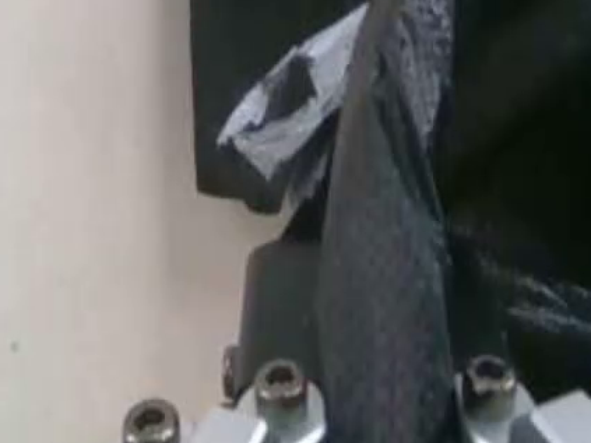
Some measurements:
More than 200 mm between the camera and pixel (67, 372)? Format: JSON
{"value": true}

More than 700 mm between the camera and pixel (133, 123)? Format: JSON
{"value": false}

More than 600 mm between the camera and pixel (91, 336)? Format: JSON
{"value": false}

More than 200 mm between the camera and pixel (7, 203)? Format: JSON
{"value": true}

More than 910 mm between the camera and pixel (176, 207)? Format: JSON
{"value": false}

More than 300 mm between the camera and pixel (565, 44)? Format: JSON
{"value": false}

